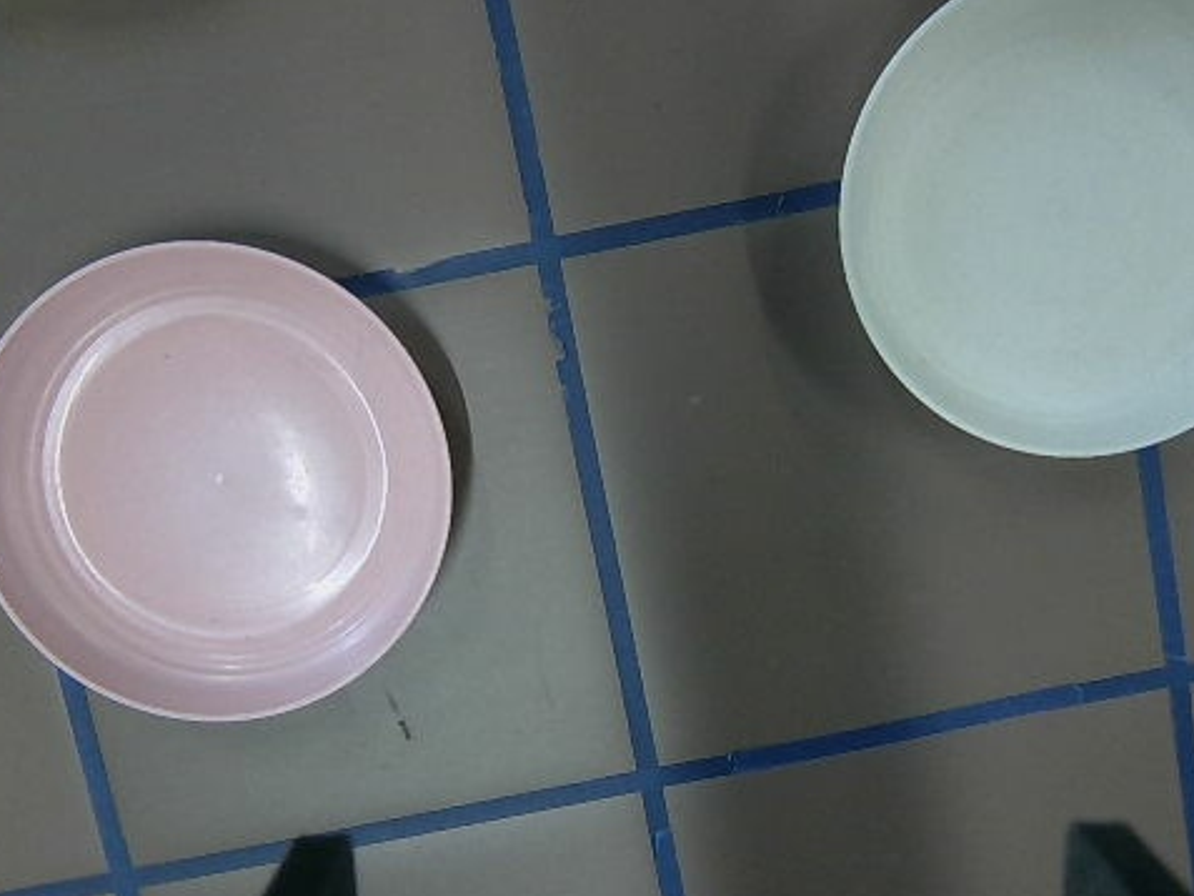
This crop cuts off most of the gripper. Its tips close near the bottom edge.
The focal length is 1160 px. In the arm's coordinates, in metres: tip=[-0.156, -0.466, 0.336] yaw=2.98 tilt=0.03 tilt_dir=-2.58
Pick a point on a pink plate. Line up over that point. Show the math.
Pink plate: pixel (209, 479)
Spot straight below the gripper: (629, 494)
Error right in the picture ≈ -0.183 m
Error up in the picture ≈ 0.010 m
Picture right, in the arm's axes = (cos(yaw), sin(yaw)) = (cos(2.98), sin(2.98)) = (-0.987, 0.161)
Picture up, in the arm's axes = (-sin(yaw), cos(yaw)) = (-0.161, -0.987)
Move = error right · picture right + error up · picture up = -0.183 · (-0.987, 0.161) + 0.010 · (-0.161, -0.987) = (0.179, -0.039) m
New position = tip + move = (-0.156, -0.466) + (0.179, -0.039) = (0.023, -0.505) m
Length of the move = √(0.179² + (-0.039)²) = 0.183 m
Lined up to begin with (within 0.02 m)? 0.183 ≥ 0.02, so no
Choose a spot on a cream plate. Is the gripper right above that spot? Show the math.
Cream plate: pixel (1087, 201)
Spot straight below the gripper: (629, 494)
Error right in the picture ≈ 0.195 m
Error up in the picture ≈ 0.122 m
Picture right, in the arm's axes = (cos(yaw), sin(yaw)) = (cos(2.98), sin(2.98)) = (-0.987, 0.161)
Picture up, in the arm's axes = (-sin(yaw), cos(yaw)) = (-0.161, -0.987)
Move = error right · picture right + error up · picture up = 0.195 · (-0.987, 0.161) + 0.122 · (-0.161, -0.987) = (-0.212, -0.089) m
New position = tip + move = (-0.156, -0.466) + (-0.212, -0.089) = (-0.368, -0.555) m
Length of the move = √((-0.212)² + (-0.089)²) = 0.230 m
Lined up (within 0.02 m)? 0.230 ≥ 0.02, so no
